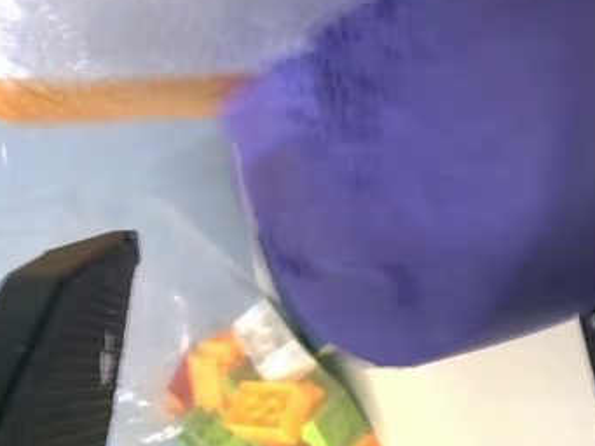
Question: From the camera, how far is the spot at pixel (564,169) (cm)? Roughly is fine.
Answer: Approximately 7 centimeters.

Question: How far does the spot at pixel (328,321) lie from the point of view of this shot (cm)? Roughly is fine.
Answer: Approximately 10 centimeters.

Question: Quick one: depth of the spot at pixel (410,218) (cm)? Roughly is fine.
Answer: Approximately 8 centimeters.

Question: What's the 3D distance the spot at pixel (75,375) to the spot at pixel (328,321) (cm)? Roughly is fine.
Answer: Approximately 4 centimeters.

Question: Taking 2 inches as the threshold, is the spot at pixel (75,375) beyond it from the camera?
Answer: Yes.

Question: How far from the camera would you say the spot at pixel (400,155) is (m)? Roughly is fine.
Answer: Approximately 0.08 meters.

